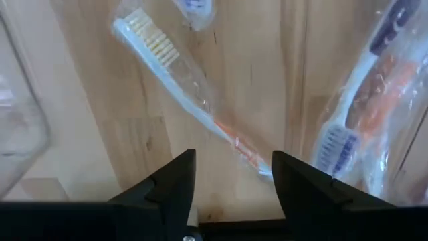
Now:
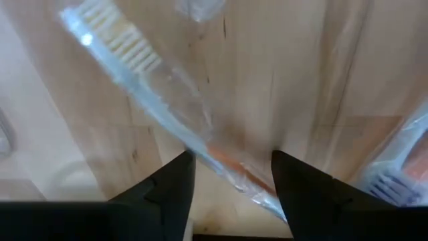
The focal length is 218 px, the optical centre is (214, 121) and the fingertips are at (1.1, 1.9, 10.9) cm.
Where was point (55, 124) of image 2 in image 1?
[86, 120]
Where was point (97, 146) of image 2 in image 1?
[119, 140]
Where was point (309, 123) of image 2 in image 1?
[283, 104]
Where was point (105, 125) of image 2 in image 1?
[126, 118]
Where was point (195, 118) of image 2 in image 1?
[203, 101]
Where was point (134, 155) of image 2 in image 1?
[148, 143]
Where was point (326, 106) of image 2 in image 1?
[293, 88]
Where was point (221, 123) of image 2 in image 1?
[221, 105]
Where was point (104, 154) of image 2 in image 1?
[124, 146]
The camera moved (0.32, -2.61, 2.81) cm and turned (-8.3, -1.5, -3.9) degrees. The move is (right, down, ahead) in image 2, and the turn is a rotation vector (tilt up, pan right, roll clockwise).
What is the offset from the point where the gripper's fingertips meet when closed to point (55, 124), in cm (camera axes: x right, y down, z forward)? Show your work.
In image 1: (86, 120)
Lens distortion: small
Without the rotation = (86, 120) rotated by (8.3, 1.5, 3.9) degrees = (93, 80)
Parallax in y = 80 - 124 = -44 px
Pixels from centre = 80 - 121 = -41 px
Depth = (focal length × move down - pixels from centre × move ahead) / parallax = (218 × (-2.61) - (-41) × 2.81) / (-44) = (-568.98 - (-115.21)) / (-44) = -453.77 / (-44) = 10.3 cm
Right of the camera = (x - centre x) × depth / focal length = (55 - 214) × 10.3 / 218 = -7.5 cm
Down from the camera = (y - centre y) × depth / focal length = (124 - 121) × 10.3 / 218 = 0.1 cm
From the fingertips = (right, down, depth) - fingertips = (-7.5, 0.1, 10.3) - (1.1, 1.9, 10.9) = (-8.6, -1.8, -0.6) cm
Between the fingers? no
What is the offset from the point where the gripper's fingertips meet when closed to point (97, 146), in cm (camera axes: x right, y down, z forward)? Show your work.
In image 1: (119, 140)
Lens distortion: small
Without the rotation = (119, 140) rotated by (8.3, 1.5, 3.9) degrees = (126, 102)
Parallax in y = 102 - 146 = -44 px
Pixels from centre = 102 - 121 = -19 px
Depth = (focal length × move down - pixels from centre × move ahead) / parallax = (218 × (-2.61) - (-19) × 2.81) / (-44) = (-568.98 - (-53.39)) / (-44) = -515.59 / (-44) = 11.7 cm
Right of the camera = (x - centre x) × depth / focal length = (97 - 214) × 11.7 / 218 = -6.3 cm
Down from the camera = (y - centre y) × depth / focal length = (146 - 121) × 11.7 / 218 = 1.3 cm
From the fingertips = (right, down, depth) - fingertips = (-6.3, 1.3, 11.7) - (1.1, 1.9, 10.9) = (-7.4, -0.6, 0.8) cm
Between the fingers? no
